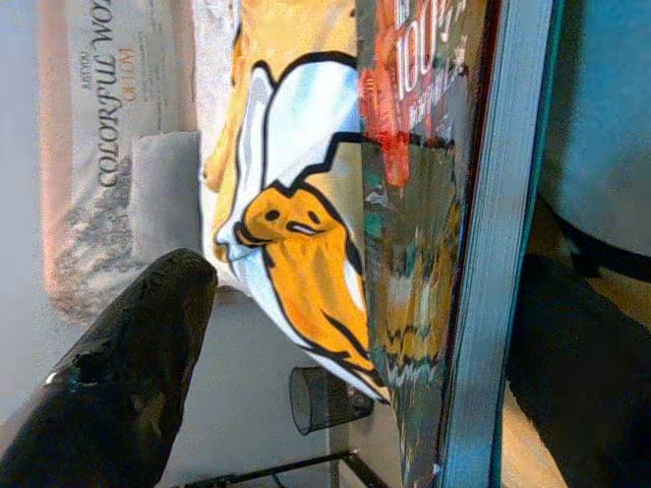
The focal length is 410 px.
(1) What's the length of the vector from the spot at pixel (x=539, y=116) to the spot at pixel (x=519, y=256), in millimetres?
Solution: 25 millimetres
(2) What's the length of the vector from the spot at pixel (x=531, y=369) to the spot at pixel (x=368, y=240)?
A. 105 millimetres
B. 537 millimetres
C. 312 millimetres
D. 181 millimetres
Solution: A. 105 millimetres
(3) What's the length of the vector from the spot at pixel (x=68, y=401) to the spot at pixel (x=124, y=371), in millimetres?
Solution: 8 millimetres
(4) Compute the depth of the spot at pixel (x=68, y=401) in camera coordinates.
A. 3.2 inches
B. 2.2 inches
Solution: B. 2.2 inches
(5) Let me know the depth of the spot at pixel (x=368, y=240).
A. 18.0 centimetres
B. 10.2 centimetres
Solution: A. 18.0 centimetres
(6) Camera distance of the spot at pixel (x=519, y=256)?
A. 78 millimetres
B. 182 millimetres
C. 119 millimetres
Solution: A. 78 millimetres
